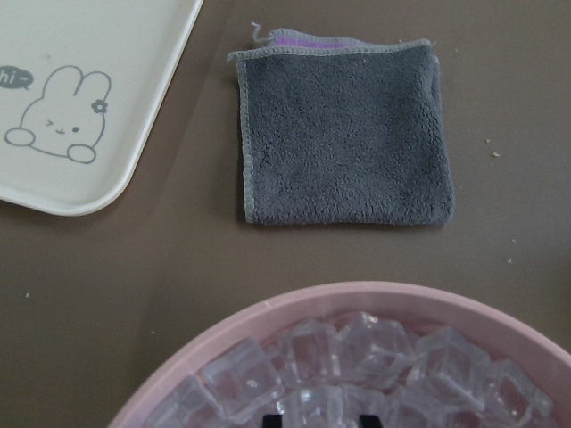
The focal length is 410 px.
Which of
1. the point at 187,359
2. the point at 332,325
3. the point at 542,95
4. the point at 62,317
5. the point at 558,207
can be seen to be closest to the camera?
the point at 187,359

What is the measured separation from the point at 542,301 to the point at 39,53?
1.158 ft

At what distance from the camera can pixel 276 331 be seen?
0.154m

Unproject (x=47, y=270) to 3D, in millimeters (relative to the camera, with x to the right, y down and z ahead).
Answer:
(-138, 34, 238)

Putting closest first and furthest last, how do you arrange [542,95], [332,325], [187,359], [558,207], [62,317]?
[187,359] < [332,325] < [62,317] < [558,207] < [542,95]

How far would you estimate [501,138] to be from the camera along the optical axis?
265mm

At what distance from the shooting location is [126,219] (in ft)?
0.809

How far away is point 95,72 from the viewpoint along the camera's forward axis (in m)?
0.272

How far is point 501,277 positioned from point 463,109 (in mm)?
110

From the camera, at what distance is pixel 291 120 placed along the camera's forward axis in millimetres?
255

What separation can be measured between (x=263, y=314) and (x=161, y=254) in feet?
0.408

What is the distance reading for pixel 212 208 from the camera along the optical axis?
0.818ft

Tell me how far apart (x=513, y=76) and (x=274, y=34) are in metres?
0.163

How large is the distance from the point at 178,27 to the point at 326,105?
4.62 inches

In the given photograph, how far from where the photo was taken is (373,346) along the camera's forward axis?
0.518 feet

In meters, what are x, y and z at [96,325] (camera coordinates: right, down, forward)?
(-0.106, 0.063, 0.230)

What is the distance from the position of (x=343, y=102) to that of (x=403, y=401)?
0.571 ft

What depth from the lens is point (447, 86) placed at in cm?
27.4

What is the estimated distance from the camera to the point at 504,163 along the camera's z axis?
0.853 feet

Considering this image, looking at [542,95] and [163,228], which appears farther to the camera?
[542,95]

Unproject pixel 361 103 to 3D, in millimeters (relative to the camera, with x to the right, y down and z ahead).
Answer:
(47, -68, 259)

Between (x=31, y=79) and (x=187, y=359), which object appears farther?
(x=31, y=79)

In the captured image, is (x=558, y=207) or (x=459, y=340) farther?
(x=558, y=207)
